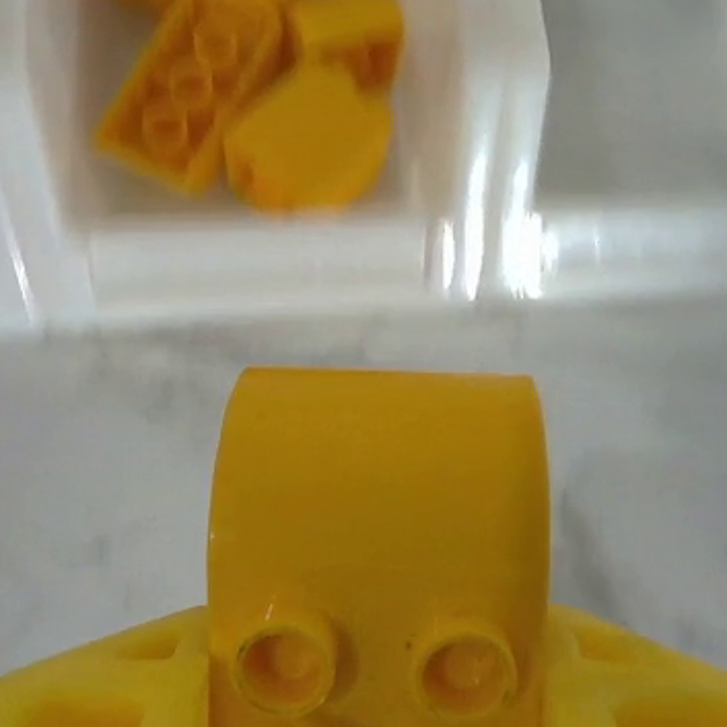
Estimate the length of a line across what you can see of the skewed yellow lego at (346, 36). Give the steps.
Real size ~ 3.4 cm
Edges: (291, 29), (403, 44)
Size in pixels = sqrt((403 - 291)**2 + (44 - 29)**2) = 113 px
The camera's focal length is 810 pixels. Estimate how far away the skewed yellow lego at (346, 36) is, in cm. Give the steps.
Distance = focal length * real size / size in pixels = 810 * 3.4 / 113 = 24.4 cm
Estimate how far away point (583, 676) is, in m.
0.075
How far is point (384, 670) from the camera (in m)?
0.077
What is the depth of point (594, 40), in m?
0.283
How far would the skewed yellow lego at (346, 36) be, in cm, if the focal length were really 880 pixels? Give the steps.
Distance = focal length * real size / size in pixels = 880 * 3.4 / 113 = 26.5 cm
